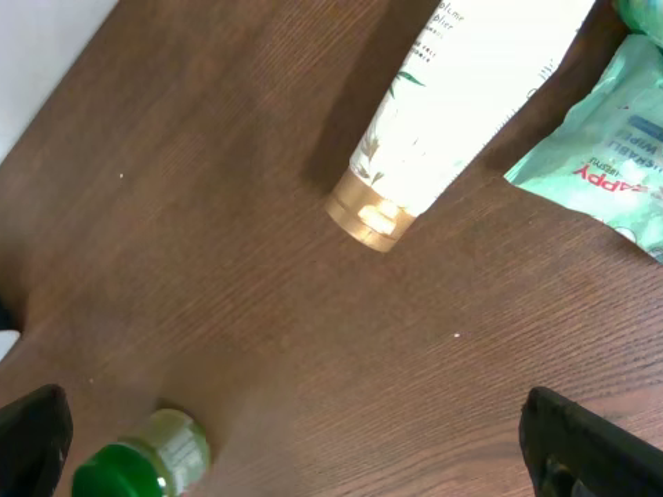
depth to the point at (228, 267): 0.328 m
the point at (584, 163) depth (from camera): 0.218 m
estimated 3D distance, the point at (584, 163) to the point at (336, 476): 0.256 m
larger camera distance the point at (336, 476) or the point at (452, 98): the point at (336, 476)
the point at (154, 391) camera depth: 0.369 m
